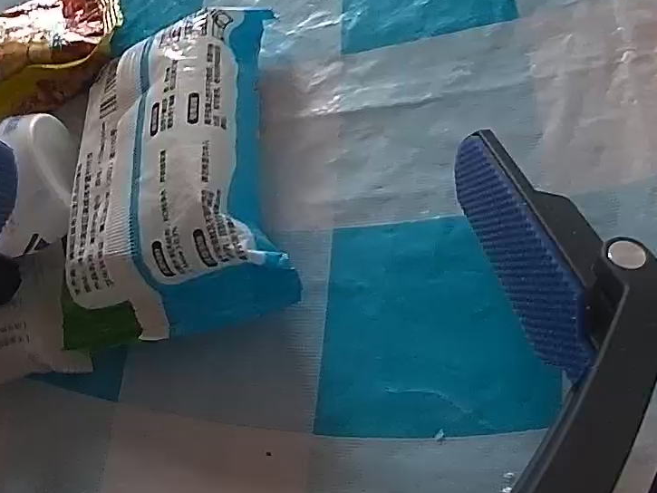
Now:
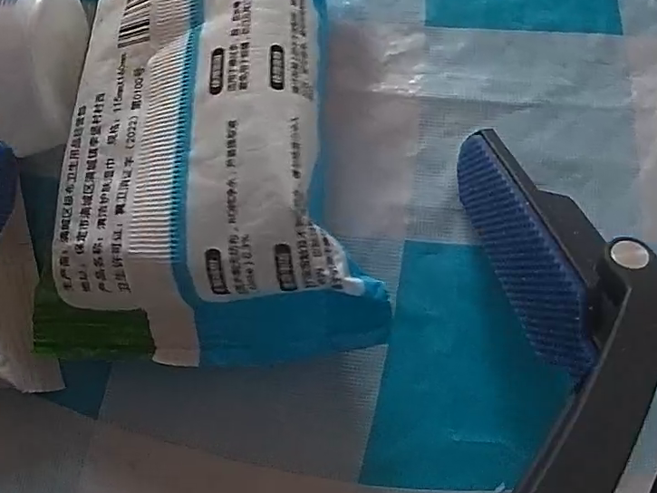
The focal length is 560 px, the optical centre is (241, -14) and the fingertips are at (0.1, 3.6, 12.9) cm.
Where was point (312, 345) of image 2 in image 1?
[242, 310]
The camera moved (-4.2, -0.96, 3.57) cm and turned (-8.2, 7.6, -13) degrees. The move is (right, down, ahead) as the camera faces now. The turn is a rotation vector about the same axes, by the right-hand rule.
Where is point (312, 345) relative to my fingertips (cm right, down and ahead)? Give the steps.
Match in image 1: (242, 310)
Lens distortion: too large to triangulate
Depth ~ 8.4 cm
Right of the camera ~ 1.2 cm
Down from the camera ~ 6.4 cm
From the fingertips = (right, down, depth) - fingertips = (1.2, 6.4, 8.4) - (0.1, 3.6, 12.9) = (1.1, 2.8, -4.5) cm
Would the fingertips close on that exact spot? no
